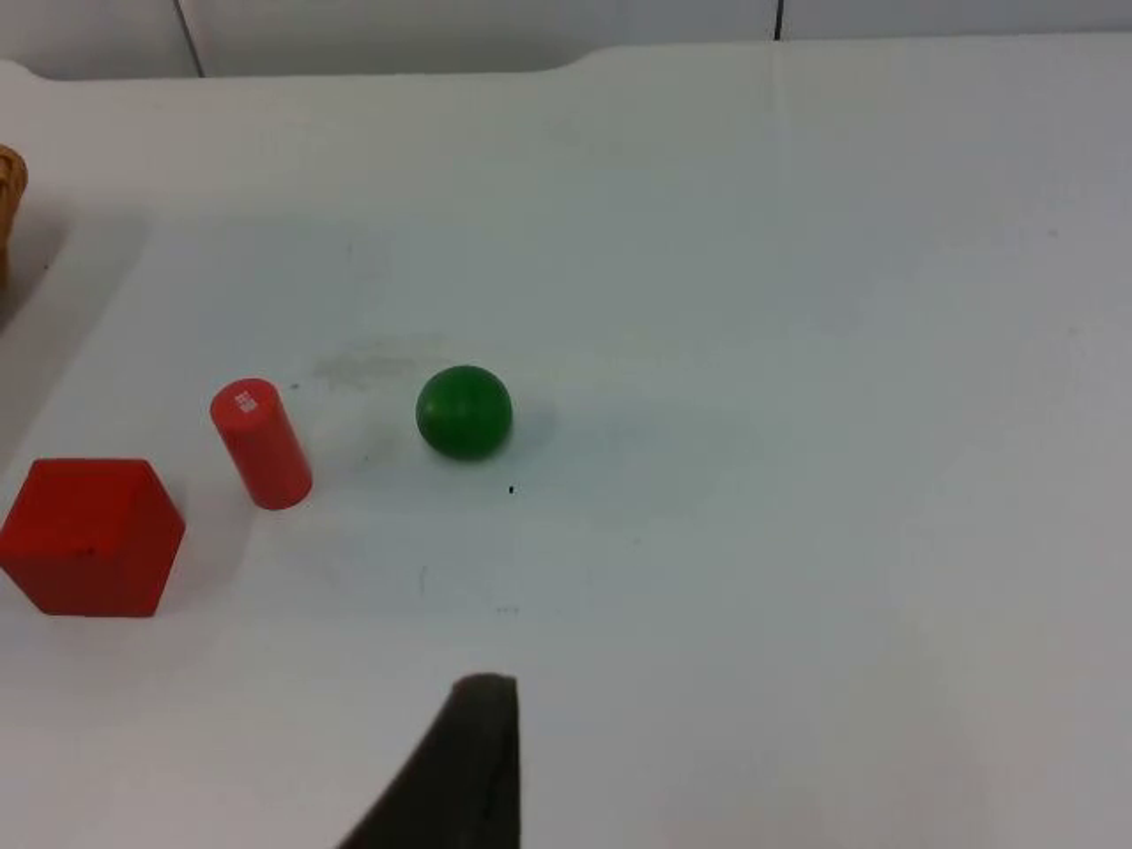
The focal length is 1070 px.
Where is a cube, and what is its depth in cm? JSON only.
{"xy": [89, 536], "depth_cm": 42.8}
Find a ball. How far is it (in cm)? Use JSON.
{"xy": [464, 413], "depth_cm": 48.2}
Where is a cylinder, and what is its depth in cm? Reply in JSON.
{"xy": [262, 444], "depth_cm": 45.9}
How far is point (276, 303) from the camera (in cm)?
58.7
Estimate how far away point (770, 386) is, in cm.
52.6
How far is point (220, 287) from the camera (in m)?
0.599
